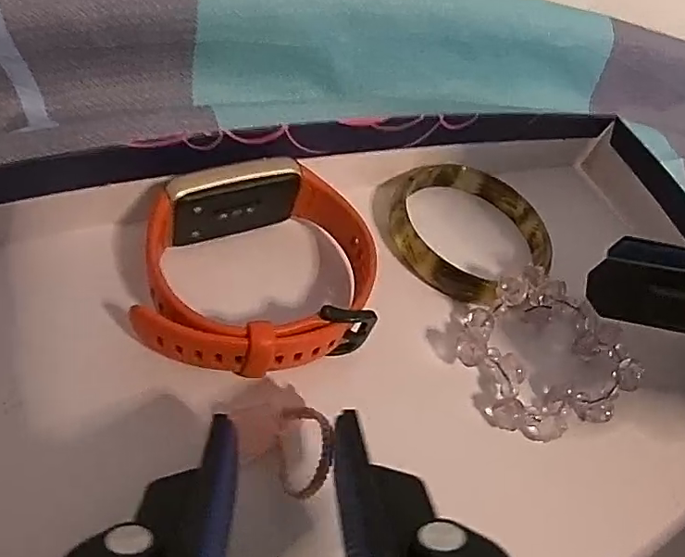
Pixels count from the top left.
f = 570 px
farther from camera (the spot at pixel (251, 66) vs the spot at pixel (315, 193)): The spot at pixel (251, 66).
farther from camera (the spot at pixel (392, 286) vs the spot at pixel (21, 286)): The spot at pixel (392, 286).
depth at the spot at pixel (218, 310): 157 mm.
depth reading for the spot at pixel (557, 361): 178 mm.
the spot at pixel (412, 300) depth (from camera): 178 mm.
